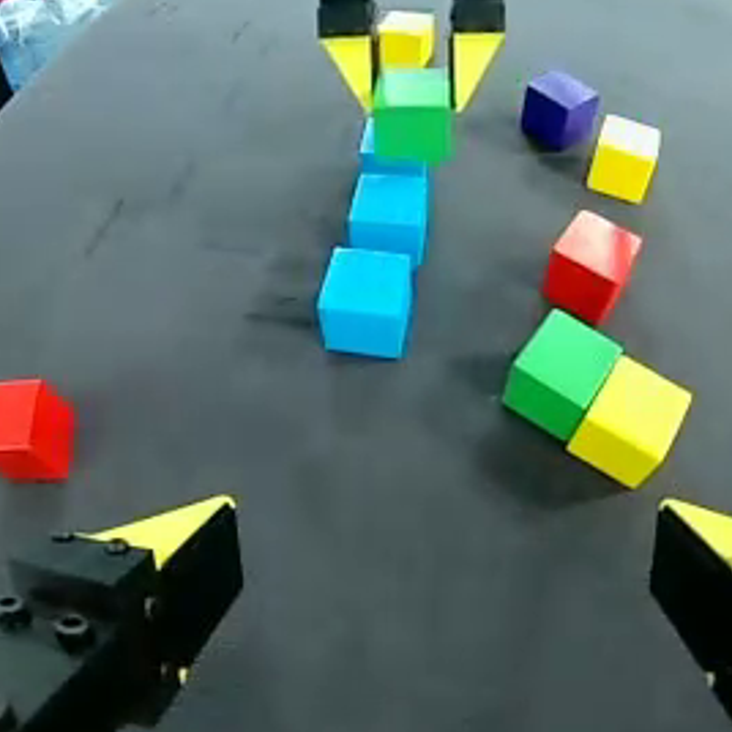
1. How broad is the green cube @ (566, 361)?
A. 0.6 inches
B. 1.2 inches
B
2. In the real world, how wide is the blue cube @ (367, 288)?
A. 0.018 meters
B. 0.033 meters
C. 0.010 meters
B
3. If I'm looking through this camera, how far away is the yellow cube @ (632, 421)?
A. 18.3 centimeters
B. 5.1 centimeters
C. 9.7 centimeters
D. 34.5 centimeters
A
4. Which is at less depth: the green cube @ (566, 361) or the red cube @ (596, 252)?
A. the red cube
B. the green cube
B
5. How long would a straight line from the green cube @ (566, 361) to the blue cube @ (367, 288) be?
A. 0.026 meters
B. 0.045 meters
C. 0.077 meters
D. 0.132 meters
C
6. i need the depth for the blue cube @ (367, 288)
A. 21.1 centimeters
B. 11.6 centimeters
A
